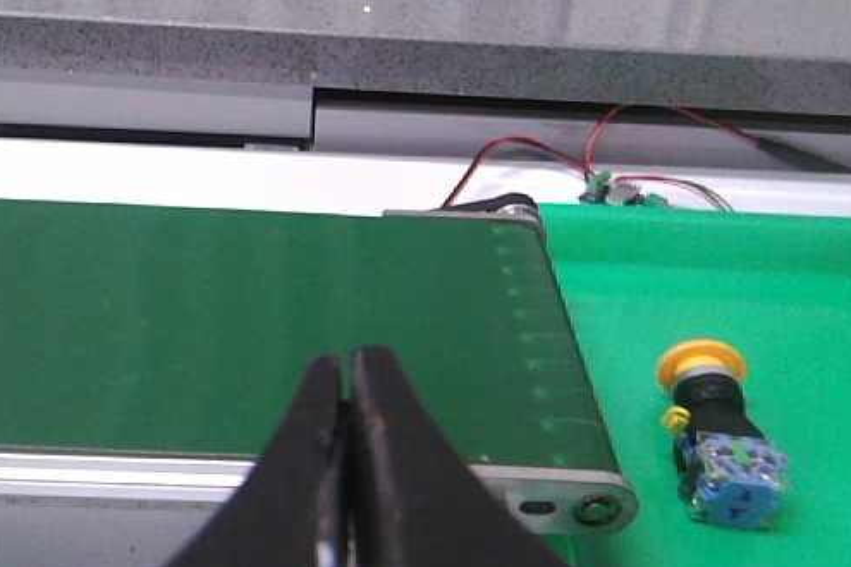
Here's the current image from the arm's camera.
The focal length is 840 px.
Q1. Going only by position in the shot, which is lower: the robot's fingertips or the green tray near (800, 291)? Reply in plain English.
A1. The robot's fingertips are lower in the shot.

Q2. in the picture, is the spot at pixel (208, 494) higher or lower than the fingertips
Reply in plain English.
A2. In the picture, the spot at pixel (208, 494) appears lower than the fingertips.

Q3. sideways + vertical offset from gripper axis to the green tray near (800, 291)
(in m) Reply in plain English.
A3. The in-plane displacement from the gripper axis to the green tray near (800, 291) amounts to 0.242 m right and 0.139 m down.

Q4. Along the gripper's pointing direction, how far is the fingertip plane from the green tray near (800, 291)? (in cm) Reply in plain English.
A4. In the pointing direction, the distance still to close between the jaws and the green tray near (800, 291) is 30.2 cm.

